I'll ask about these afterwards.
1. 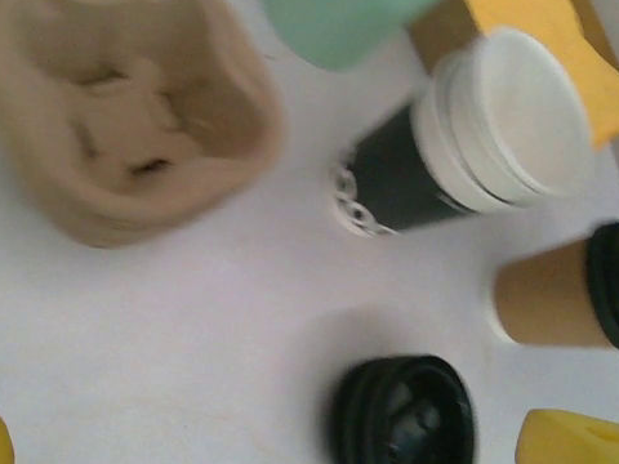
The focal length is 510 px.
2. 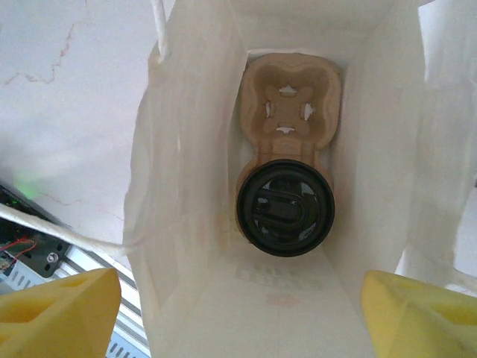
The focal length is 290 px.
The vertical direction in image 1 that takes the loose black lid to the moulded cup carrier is up.
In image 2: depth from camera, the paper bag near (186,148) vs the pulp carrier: closer
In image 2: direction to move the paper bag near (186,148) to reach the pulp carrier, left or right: right
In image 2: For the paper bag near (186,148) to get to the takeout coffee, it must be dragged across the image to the right.
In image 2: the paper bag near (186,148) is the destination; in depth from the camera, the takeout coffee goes closer
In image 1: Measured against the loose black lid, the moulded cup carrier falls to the left in the image.
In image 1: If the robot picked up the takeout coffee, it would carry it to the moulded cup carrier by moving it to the left in the frame.
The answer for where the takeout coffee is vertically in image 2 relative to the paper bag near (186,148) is down.
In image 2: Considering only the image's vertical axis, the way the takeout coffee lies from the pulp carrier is down.
